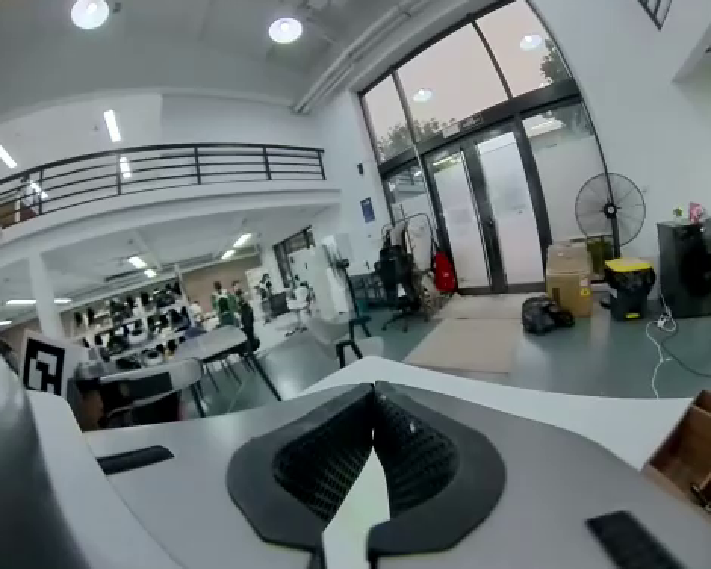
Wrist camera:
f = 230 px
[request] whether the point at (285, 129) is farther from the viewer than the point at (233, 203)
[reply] yes
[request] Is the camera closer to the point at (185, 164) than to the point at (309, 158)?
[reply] yes
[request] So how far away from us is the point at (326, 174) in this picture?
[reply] about 478 cm
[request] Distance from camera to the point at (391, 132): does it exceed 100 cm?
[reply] yes
